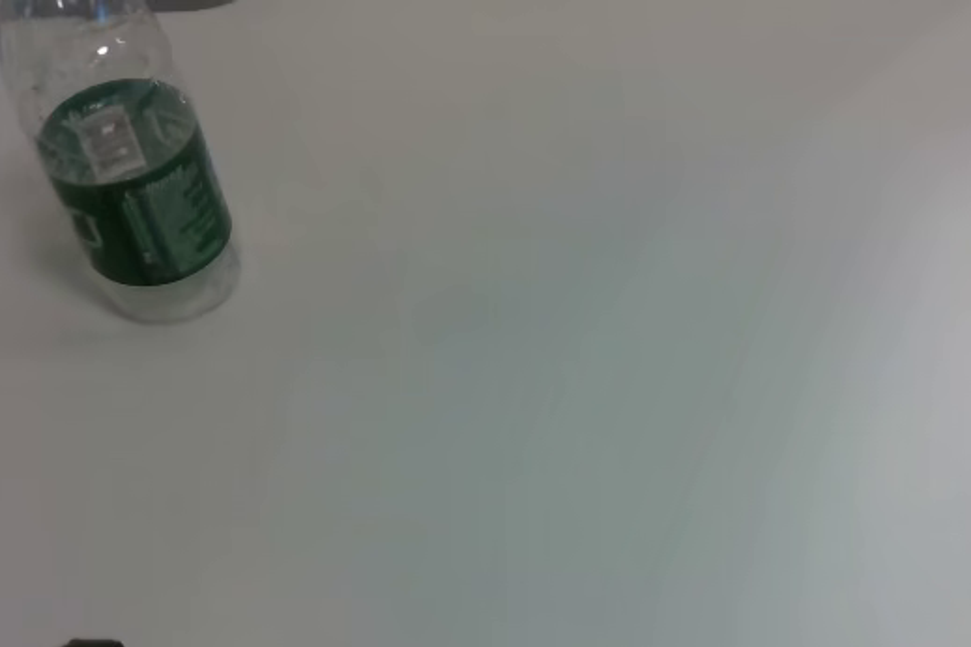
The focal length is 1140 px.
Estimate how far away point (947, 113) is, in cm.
57.7
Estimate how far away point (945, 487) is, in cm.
42.7
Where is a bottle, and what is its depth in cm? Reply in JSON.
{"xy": [133, 187], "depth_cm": 38.2}
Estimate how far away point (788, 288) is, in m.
0.49
